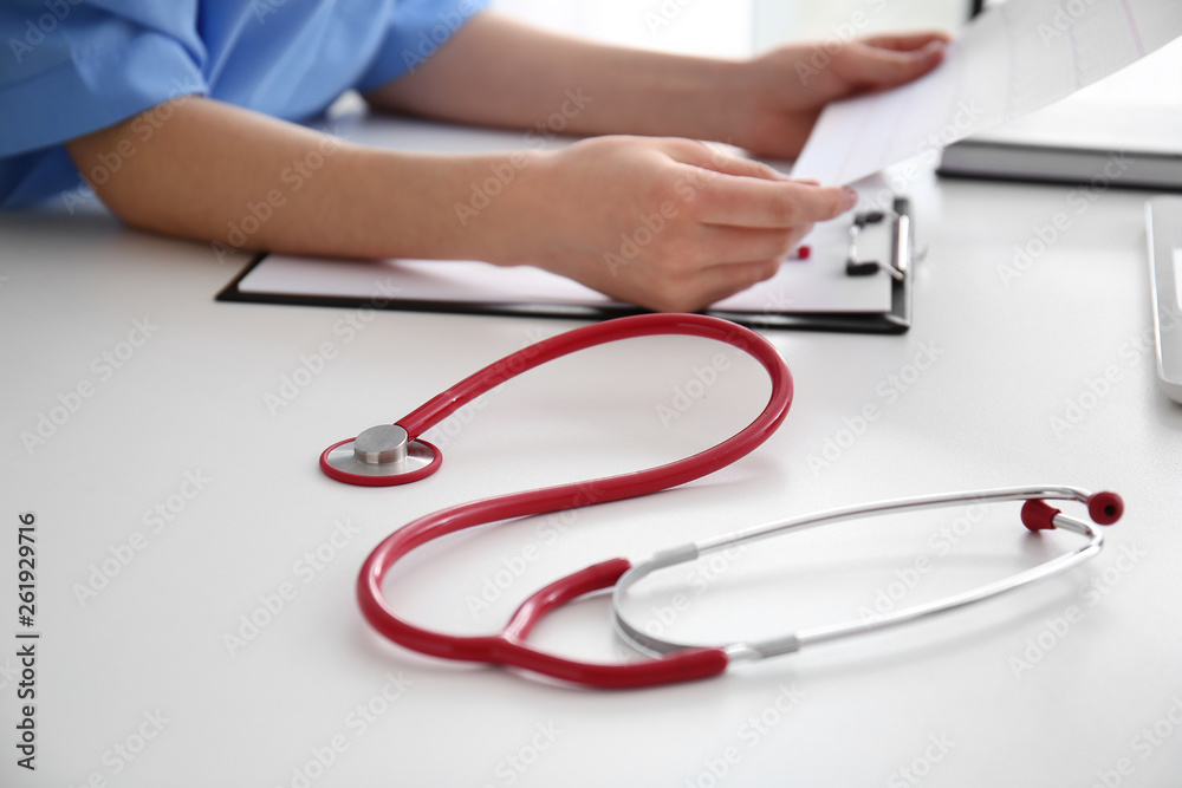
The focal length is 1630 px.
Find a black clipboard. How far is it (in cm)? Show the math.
Position in the image: (614, 311)
Edges: (216, 297), (907, 292)
Apparent size = √((907 − 216)² + (297 − 292)²) = 691 px
True size ≈ 32.2 cm
Depth = focal length × true size / apparent size = 1630 × 32.2 / 691 = 76.0 cm
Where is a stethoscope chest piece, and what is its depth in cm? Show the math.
Position in the image: (380, 458)
Edges: (320, 461), (440, 455)
Apparent size = √((440 − 320)² + (461 − 455)²) = 120 px
True size ≈ 4.7 cm
Depth = focal length × true size / apparent size = 1630 × 4.7 / 120 = 63.8 cm
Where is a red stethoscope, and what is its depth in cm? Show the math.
Position in the image: (616, 574)
Edges: (320, 462), (1101, 539)
Apparent size = √((1101 − 320)² + (539 − 462)²) = 785 px
True size ≈ 28.7 cm
Depth = focal length × true size / apparent size = 1630 × 28.7 / 785 = 59.6 cm
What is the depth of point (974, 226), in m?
0.856
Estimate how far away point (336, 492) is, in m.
0.626
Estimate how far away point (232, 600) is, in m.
0.574
